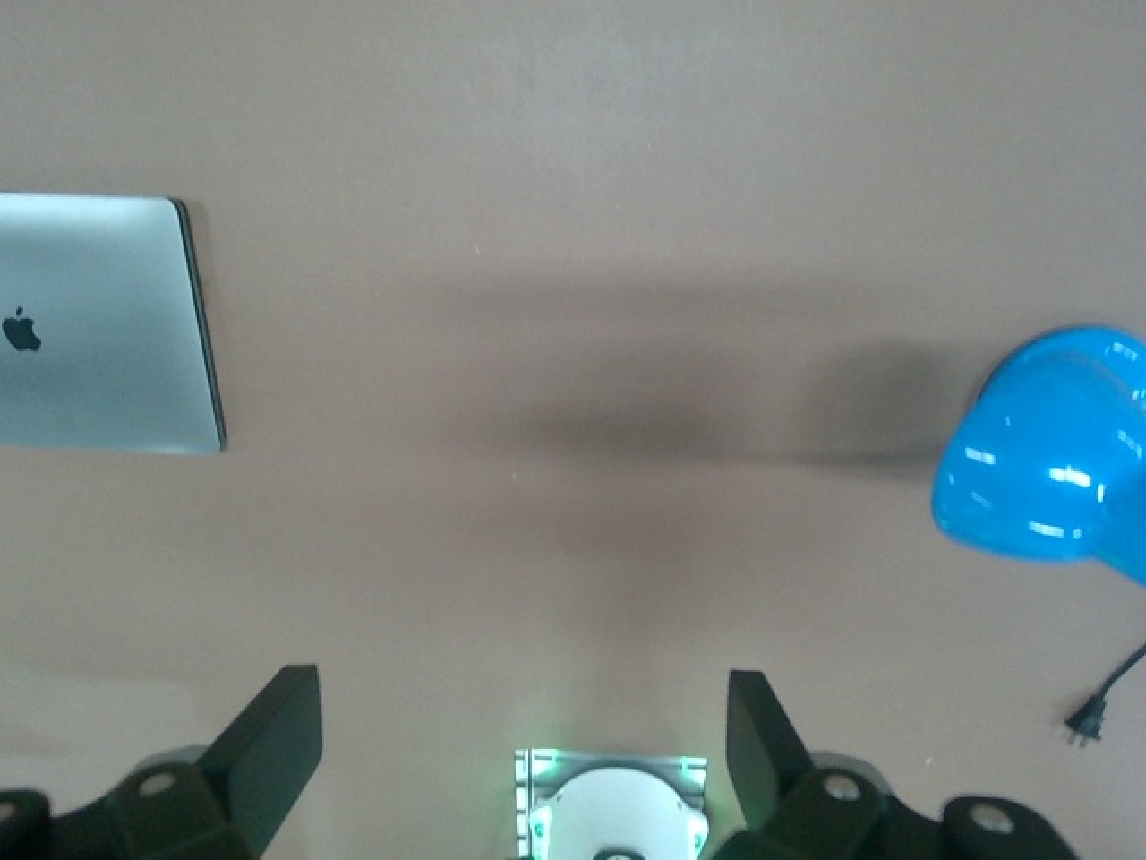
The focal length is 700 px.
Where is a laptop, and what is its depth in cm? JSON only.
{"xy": [104, 348], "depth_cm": 57.0}
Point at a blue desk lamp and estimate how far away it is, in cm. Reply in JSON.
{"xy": [1041, 479], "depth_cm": 32.3}
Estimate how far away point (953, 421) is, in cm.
56.1
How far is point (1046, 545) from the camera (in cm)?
33.1
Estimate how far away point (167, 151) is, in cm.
52.0
